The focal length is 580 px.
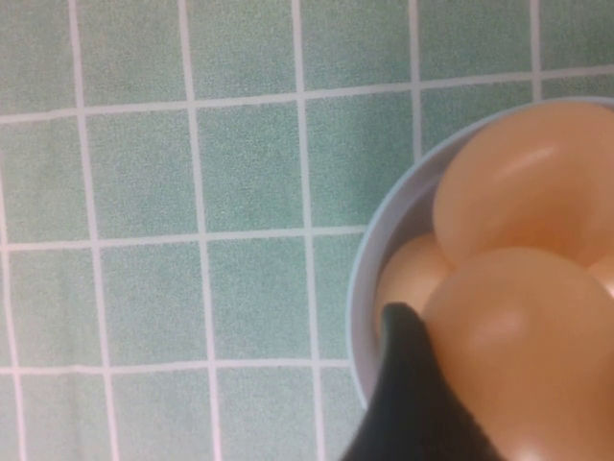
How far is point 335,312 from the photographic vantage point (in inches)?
8.27

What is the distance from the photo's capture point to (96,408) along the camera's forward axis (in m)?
0.225

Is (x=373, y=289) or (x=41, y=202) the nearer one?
(x=373, y=289)

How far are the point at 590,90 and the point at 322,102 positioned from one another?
88 mm

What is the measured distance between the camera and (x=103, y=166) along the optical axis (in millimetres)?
217

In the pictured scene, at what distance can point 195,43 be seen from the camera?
0.209m

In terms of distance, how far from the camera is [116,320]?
0.221 metres

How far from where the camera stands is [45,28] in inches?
8.48

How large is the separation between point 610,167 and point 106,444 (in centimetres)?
19.8

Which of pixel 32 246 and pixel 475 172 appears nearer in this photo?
pixel 475 172

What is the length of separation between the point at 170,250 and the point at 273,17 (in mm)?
92

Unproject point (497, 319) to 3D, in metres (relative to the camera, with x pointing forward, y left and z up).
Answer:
(0.106, -0.036, -0.015)

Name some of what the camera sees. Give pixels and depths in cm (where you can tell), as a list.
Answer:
- bowl (368, 279): 17.1 cm
- egg (524, 355)

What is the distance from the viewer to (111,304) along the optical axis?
8.70 inches

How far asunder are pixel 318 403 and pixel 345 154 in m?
0.092

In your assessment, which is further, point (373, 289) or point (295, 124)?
point (295, 124)

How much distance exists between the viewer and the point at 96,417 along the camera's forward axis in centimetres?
22.6

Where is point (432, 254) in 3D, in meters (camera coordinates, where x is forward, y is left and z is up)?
(0.171, -0.039, -0.005)
